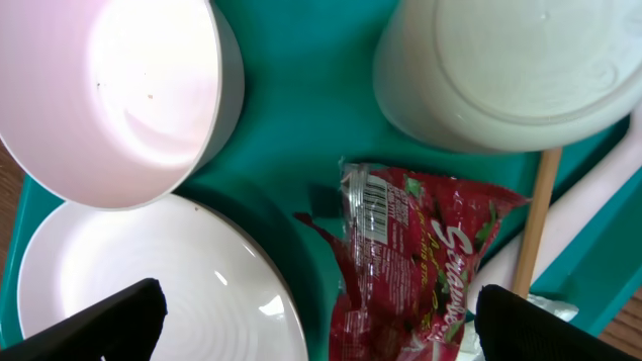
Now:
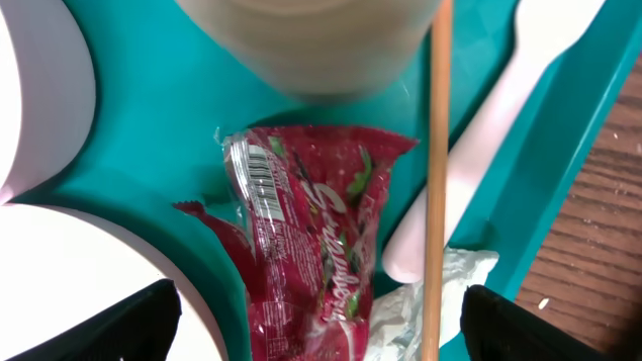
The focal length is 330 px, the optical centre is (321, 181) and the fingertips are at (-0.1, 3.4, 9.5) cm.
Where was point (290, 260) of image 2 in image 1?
[381, 278]
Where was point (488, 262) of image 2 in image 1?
[568, 313]
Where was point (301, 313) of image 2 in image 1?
[381, 327]
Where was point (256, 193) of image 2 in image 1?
[364, 216]
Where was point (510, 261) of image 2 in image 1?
[589, 316]
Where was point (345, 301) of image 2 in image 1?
[448, 327]
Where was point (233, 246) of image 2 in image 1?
[343, 261]
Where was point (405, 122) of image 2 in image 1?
[510, 175]
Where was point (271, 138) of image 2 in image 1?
[411, 179]
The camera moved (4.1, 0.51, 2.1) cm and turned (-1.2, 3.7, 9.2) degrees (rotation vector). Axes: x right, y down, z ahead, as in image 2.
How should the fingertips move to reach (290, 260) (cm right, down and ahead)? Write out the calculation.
Match in image 1: (381, 278)
Lens distortion: small
Corrected for the turn = (381, 278) rotated by (1.2, -3.7, -9.2) degrees = (373, 261)
Disparity in x = 373 - 290 = 83 px
Pixels from centre = 373 - 321 = 52 px
Depth = (focal length * move right - pixels from centre * move ahead) / disparity = (330 * 4.1 - 52 * 2.1) / 83 = (1353 - 109.2) / 83 = 1243.8 / 83 = 15.0 cm
Right of the camera = (x - centre x) * depth / focal length = (290 - 321) * 15.0 / 330 = -1.4 cm
Down from the camera = (y - centre y) * depth / focal length = (260 - 181) * 15.0 / 330 = 3.6 cm
Offset = (right, down, depth) - fingertips = (-1.4, 3.6, 15.0) - (-0.1, 3.4, 9.5) = (-1.3, 0.2, 5.5) cm
Is that point where the fingertips would close? no
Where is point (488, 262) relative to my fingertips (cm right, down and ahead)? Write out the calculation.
Match in image 1: (568, 313)
Lens distortion: small
Corrected for the turn = (568, 313) rotated by (1.2, -3.7, -9.2) degrees = (551, 262)
Disparity in x = 551 - 488 = 63 px
Pixels from centre = 551 - 321 = 230 px
Depth = (focal length * move right - pixels from centre * move ahead) / disparity = (330 * 4.1 - 230 * 2.1) / 63 = (1353 - 483) / 63 = 870 / 63 = 13.8 cm
Right of the camera = (x - centre x) * depth / focal length = (488 - 321) * 13.8 / 330 = 7.0 cm
Down from the camera = (y - centre y) * depth / focal length = (262 - 181) * 13.8 / 330 = 3.4 cm
Offset = (right, down, depth) - fingertips = (7.0, 3.4, 13.8) - (-0.1, 3.4, 9.5) = (7.1, 0.0, 4.3) cm
Is that point where the fingertips would close? no
